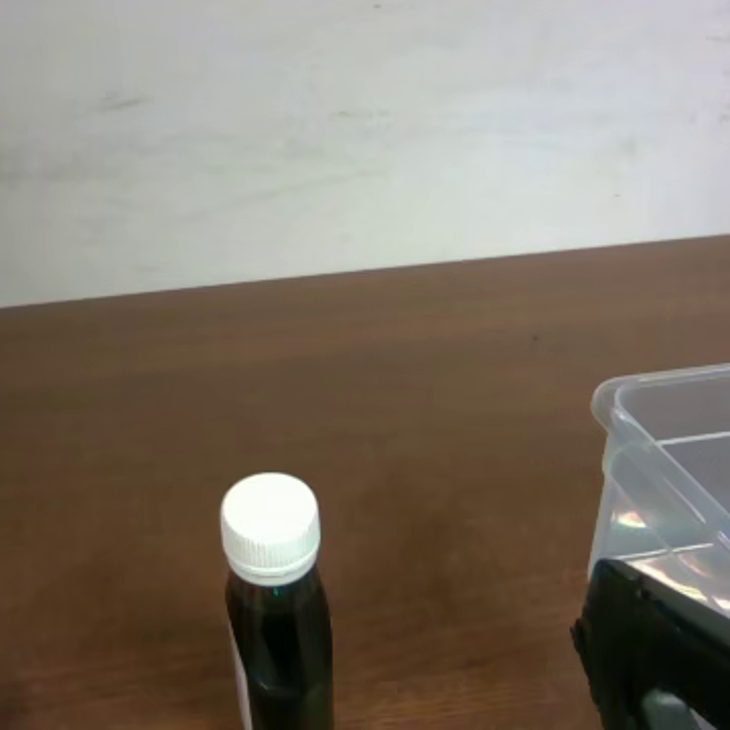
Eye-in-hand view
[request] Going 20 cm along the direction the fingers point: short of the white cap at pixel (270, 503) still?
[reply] no
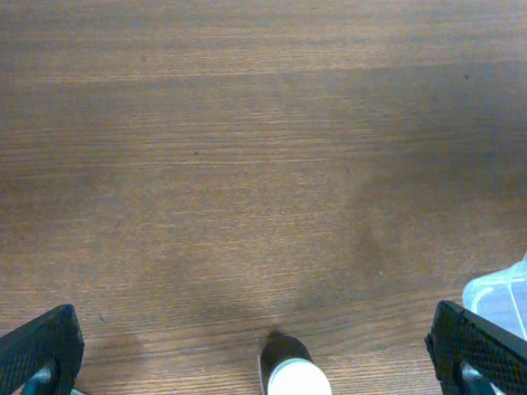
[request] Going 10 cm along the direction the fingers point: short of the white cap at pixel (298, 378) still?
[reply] no
